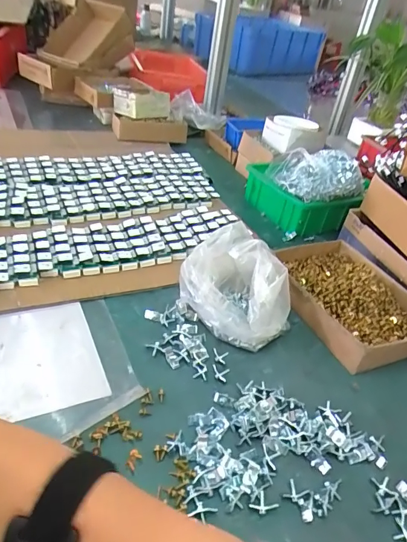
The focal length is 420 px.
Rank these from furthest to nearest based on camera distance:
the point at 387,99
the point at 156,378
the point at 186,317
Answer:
the point at 387,99, the point at 186,317, the point at 156,378

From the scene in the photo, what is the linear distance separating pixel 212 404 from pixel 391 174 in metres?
0.493

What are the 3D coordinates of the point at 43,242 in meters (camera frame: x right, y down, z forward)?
(-0.223, -0.039, 0.582)

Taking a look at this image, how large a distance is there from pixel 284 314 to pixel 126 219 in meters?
0.302

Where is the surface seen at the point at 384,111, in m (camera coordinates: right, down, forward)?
(0.456, -0.401, 1.055)

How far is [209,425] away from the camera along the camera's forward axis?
1.363ft

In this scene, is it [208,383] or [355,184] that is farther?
[355,184]

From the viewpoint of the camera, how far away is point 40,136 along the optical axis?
92.3cm

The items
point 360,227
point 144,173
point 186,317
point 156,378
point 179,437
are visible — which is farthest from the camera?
point 144,173

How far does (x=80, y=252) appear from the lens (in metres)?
0.577

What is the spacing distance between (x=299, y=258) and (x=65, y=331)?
0.366 metres

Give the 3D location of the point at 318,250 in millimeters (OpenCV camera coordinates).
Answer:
(182, -33, 662)

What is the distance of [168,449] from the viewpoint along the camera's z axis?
1.278ft

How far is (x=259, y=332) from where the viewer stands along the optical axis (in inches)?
19.69

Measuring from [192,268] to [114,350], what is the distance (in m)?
0.143

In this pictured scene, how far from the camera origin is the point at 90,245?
0.595 meters

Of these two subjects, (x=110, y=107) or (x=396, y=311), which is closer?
(x=396, y=311)

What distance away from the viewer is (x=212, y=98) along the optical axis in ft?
3.426

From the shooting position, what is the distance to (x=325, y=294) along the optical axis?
562 millimetres

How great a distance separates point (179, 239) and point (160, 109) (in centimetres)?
49.5

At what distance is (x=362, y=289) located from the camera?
559 millimetres

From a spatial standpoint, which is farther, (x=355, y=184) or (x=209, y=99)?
(x=209, y=99)

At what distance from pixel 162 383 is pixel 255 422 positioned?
0.106 metres
